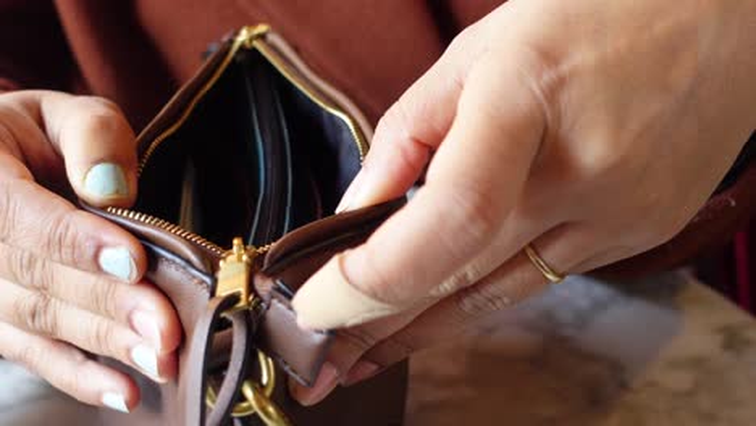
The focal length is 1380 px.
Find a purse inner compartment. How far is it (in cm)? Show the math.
Pixel: (251, 158)
Edge pixels: (134, 207), (346, 123)
Size in pixels = √((346 − 134)² + (207 − 123)²) = 228 px
True size ≈ 6.9 cm
Depth = focal length × true size / size in pixels = 1380 × 6.9 / 228 = 41.8 cm
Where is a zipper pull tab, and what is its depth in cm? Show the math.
Pixel: (236, 275)
Edge pixels: (235, 309), (236, 238)
Size in pixels = √((236 − 235)² + (309 − 238)²) = 71 px
True size ≈ 1.7 cm
Depth = focal length × true size / size in pixels = 1380 × 1.7 / 71 = 33.0 cm
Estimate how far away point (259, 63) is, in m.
0.433
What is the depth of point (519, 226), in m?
0.345
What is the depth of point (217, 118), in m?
0.429
